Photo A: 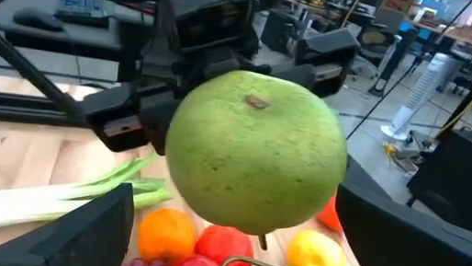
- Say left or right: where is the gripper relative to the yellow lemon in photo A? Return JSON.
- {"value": "left"}
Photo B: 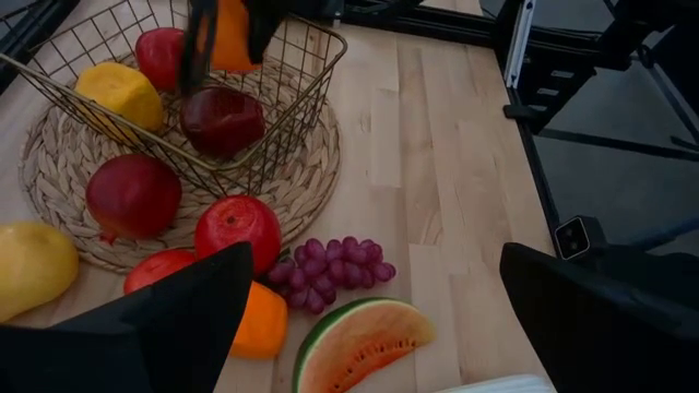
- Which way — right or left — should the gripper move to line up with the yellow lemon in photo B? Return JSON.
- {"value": "left"}
